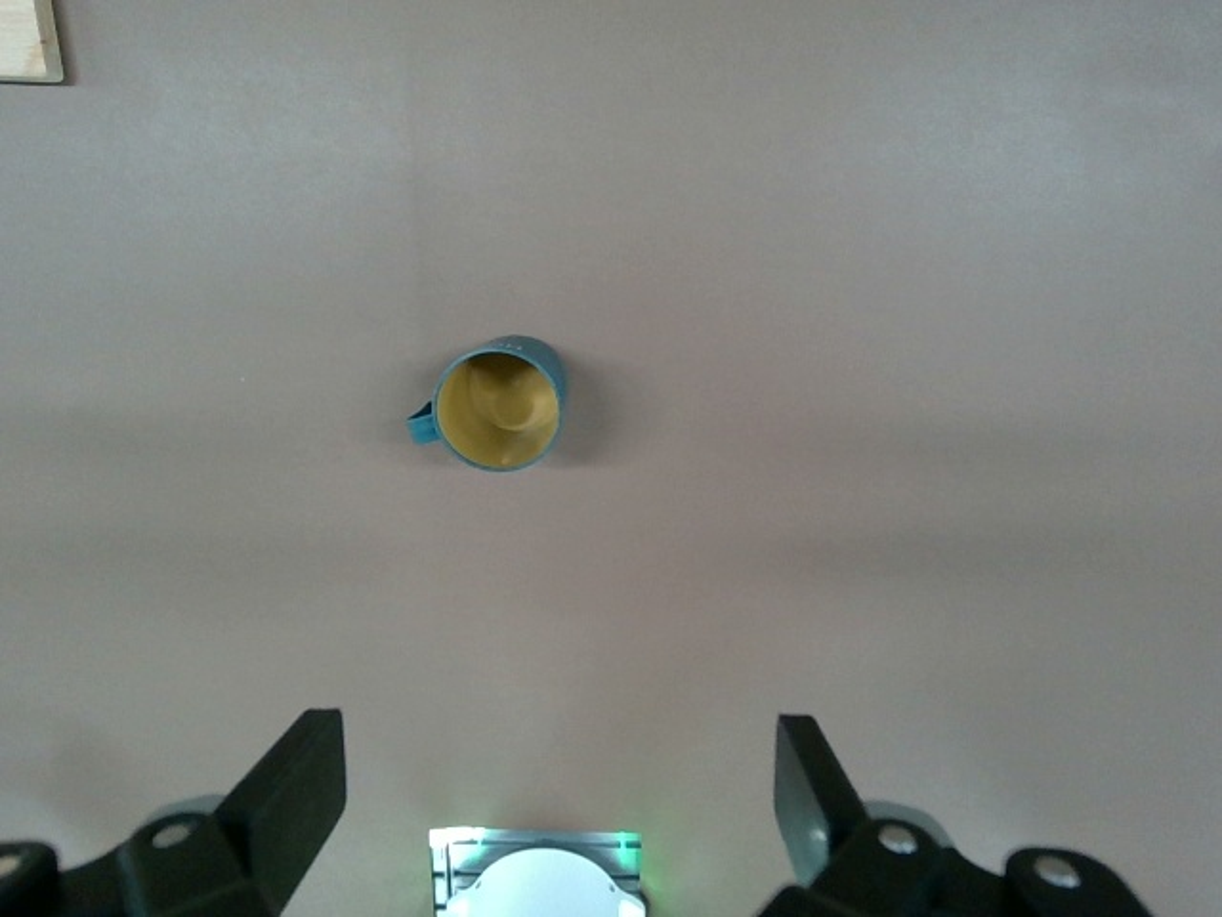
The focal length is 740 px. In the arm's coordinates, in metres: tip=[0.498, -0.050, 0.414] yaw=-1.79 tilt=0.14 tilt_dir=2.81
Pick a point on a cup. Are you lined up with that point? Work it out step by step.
Cup: pixel (493, 411)
Going straight down, the gripper lands at: (604, 400)
Error right in the picture ≈ -0.085 m
Error up in the picture ≈ -0.009 m
Picture right, in the arm's axes = (cos(yaw), sin(yaw)) = (cos(-1.79), sin(-1.79)) = (-0.217, -0.976)
Picture up, in the arm's axes = (-sin(yaw), cos(yaw)) = (0.976, -0.217)
Move = error right × picture right + error up × picture up = -0.085 × (-0.217, -0.976) + (-0.009) × (0.976, -0.217) = (0.010, 0.085) m
New position = tip + move = (0.498, -0.050) + (0.010, 0.085) = (0.508, 0.035) m
Length of the move = √(0.010² + 0.085²) = 0.086 m
Lined up (within 0.02 m)? 0.086 ≥ 0.02, so no
